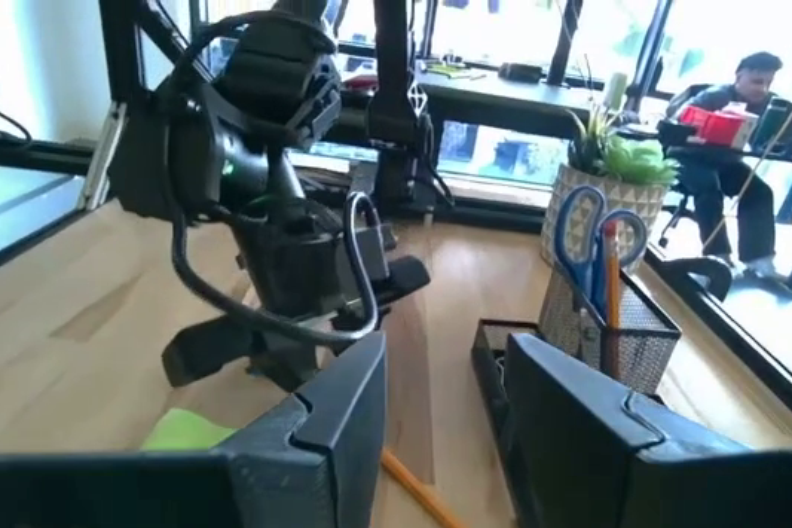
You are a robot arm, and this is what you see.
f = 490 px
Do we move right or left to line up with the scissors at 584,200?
Right
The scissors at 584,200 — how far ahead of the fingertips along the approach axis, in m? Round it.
0.28 m
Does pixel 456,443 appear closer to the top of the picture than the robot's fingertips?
No
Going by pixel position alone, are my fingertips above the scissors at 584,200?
No
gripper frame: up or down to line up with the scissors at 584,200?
Down
